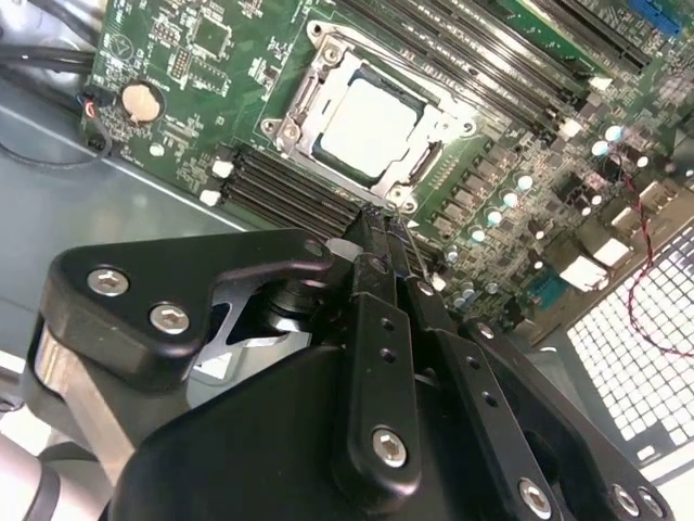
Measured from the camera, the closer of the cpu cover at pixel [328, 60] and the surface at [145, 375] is the surface at [145, 375].
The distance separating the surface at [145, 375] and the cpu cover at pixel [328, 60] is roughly 0.190 metres.
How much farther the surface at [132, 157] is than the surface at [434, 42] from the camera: 0.044 metres.
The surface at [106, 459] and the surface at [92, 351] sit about 0.017 metres from each other.
